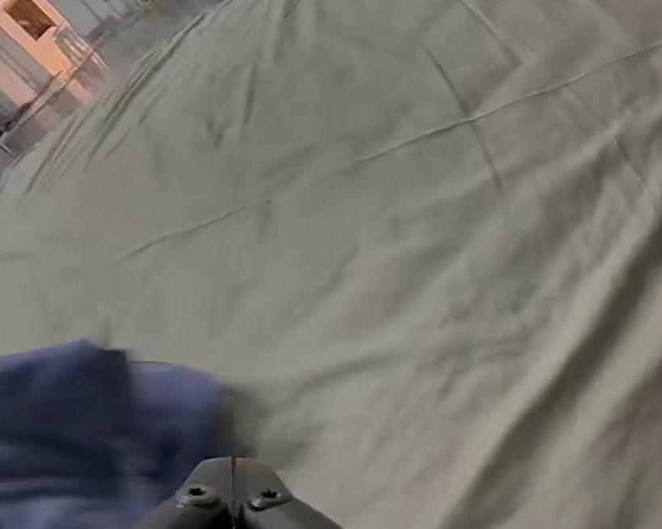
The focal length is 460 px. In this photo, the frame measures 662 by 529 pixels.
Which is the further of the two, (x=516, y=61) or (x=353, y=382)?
(x=516, y=61)

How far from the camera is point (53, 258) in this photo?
1.714 feet

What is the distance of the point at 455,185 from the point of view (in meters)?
0.28

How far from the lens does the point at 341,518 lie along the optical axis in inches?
7.62

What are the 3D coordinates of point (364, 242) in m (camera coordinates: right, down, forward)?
(0.021, -0.013, 0.286)

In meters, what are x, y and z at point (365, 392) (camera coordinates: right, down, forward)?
(0.019, 0.065, 0.228)

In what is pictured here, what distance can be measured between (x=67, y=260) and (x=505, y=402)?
0.51 m

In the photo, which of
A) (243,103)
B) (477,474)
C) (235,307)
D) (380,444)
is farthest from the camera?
(243,103)

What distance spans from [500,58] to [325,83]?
173mm

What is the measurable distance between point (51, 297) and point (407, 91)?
443 mm

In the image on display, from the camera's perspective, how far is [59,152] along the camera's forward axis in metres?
0.87

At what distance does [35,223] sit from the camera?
2.149ft

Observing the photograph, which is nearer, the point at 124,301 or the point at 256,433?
the point at 256,433

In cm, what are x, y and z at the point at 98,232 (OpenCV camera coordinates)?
(-27.4, -4.0, 49.1)

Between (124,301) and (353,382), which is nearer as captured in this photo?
(353,382)

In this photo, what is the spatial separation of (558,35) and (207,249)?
33.3 cm

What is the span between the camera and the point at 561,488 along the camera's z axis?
0.525ft

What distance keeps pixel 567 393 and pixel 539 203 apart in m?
0.11

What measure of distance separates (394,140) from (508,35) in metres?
0.14

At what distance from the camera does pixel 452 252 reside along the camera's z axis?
0.25 metres

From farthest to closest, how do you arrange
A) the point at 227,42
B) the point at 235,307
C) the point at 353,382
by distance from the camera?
the point at 227,42
the point at 235,307
the point at 353,382

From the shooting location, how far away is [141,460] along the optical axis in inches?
8.29

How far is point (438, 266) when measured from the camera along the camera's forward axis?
0.25 meters
